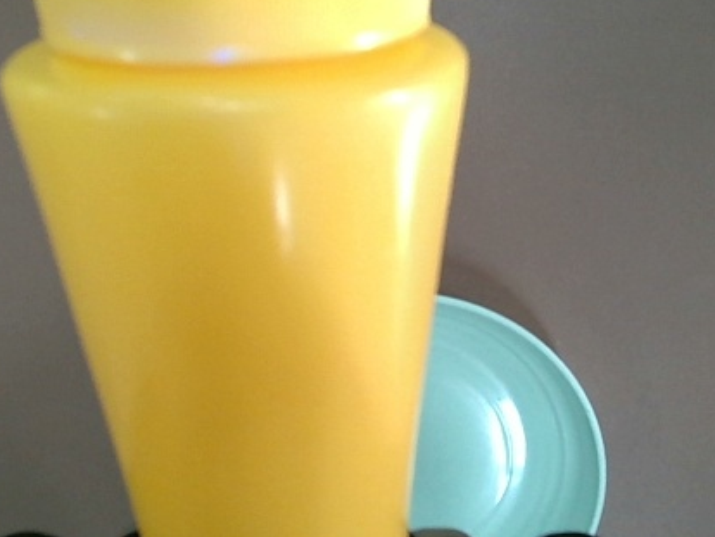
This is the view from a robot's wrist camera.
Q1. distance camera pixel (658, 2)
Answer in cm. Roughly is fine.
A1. Maybe 29 cm.

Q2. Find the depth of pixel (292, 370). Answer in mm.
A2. The camera is 65 mm from pixel (292, 370).

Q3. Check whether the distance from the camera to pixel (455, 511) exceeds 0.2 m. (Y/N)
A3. Y

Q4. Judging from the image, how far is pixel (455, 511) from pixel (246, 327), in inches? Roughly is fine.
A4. Straight line: 12 in.

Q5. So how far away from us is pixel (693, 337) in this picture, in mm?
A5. Somewhere near 328 mm.

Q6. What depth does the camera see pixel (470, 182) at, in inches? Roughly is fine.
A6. 12 in or so.

